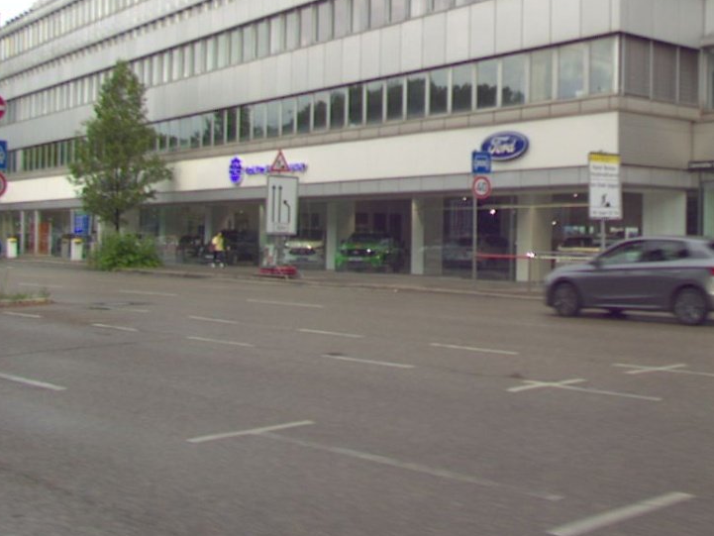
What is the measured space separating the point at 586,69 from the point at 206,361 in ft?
73.2

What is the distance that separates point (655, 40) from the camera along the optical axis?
88.9ft

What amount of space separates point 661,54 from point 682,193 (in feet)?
13.4

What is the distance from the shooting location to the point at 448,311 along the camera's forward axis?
19302mm

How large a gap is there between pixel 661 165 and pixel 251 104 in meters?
21.3

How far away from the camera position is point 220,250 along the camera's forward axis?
46.5 metres

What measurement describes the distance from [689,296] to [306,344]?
249 inches

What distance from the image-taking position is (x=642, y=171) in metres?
26.9

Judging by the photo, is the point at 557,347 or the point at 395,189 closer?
the point at 557,347

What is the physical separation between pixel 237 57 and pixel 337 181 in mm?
10368

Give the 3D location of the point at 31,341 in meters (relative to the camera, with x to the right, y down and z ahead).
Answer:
(-4.36, 0.95, 14.14)

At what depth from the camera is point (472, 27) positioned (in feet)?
103

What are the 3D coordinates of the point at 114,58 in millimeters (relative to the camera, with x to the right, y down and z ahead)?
(-13333, -11300, 56560)

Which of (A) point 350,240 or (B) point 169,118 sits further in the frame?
(B) point 169,118

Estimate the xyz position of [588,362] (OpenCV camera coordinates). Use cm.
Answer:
(263, 104, 1103)

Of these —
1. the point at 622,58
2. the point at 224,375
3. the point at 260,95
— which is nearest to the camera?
the point at 224,375

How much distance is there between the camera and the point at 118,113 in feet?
158

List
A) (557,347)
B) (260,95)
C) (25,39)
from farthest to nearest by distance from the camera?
(25,39) → (260,95) → (557,347)

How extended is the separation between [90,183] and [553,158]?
28.1m

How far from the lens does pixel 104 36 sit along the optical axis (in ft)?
225

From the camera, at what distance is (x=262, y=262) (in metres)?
43.5

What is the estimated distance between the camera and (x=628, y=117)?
26.4 meters

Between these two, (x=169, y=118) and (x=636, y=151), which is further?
(x=169, y=118)
